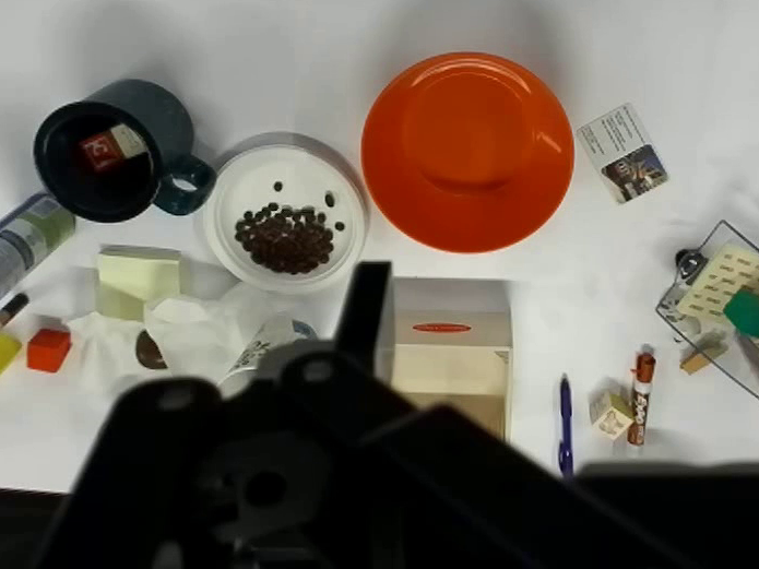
What's the minimum gripper opening that fits around the orange bowl @ (469, 152)? Report lengths in millimetres. Just the number.
Answer:
177
distance from camera to the wooden box @ (452, 329)? Report lengths in millimetres. Just the number.
Answer:
742
Which is further off, the purple pen @ (566, 427) or the spray bottle @ (10, 253)?
Answer:
purple pen
hey which is further back, the small patterned cube @ (612, 412) or the dark mug @ (152, 111)
Answer:
small patterned cube
